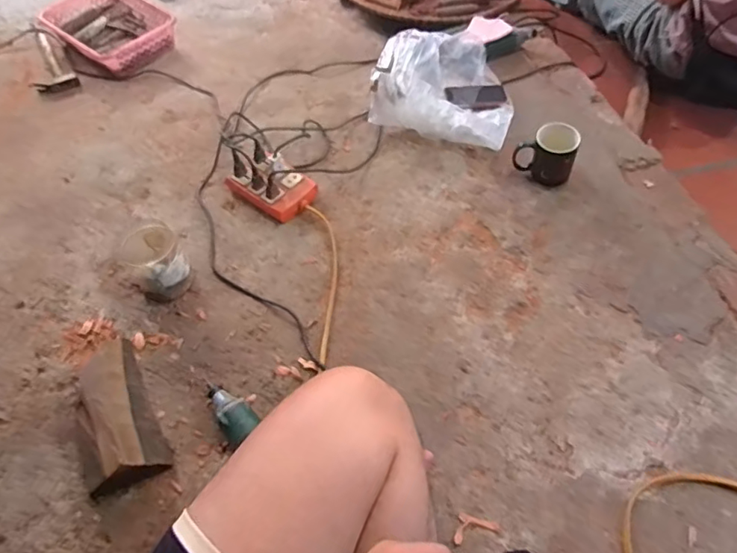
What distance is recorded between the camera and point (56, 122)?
1.223 metres

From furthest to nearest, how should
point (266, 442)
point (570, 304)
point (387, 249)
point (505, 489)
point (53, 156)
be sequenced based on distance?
1. point (53, 156)
2. point (387, 249)
3. point (570, 304)
4. point (505, 489)
5. point (266, 442)

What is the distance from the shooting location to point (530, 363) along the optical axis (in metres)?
0.847

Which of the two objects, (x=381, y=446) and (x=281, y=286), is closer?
(x=381, y=446)

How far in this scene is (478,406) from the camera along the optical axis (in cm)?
82.0

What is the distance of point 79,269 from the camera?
994 millimetres

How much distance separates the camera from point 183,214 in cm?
106.2

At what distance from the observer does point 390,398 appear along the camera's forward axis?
2.007ft

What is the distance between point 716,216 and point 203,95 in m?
1.179

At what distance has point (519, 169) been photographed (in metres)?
1.054

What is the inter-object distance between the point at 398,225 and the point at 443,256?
4.38 inches

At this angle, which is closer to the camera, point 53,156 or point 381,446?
point 381,446

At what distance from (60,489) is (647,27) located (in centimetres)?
141.0

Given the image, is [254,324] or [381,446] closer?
[381,446]

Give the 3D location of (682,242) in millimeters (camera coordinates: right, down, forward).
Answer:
(557, -61, 929)

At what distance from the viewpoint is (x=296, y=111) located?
4.082 ft

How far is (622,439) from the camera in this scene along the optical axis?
2.542 feet

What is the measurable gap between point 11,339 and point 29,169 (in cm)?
42.7

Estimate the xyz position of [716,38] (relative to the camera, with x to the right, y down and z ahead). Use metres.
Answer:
(0.697, -0.477, 1.034)

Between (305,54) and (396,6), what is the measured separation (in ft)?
0.849

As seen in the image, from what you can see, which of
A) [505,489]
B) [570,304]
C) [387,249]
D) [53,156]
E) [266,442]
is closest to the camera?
[266,442]

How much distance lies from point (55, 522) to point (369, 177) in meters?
0.765

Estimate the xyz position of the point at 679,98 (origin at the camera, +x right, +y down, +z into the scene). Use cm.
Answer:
(74.6, -42.6, 124.8)
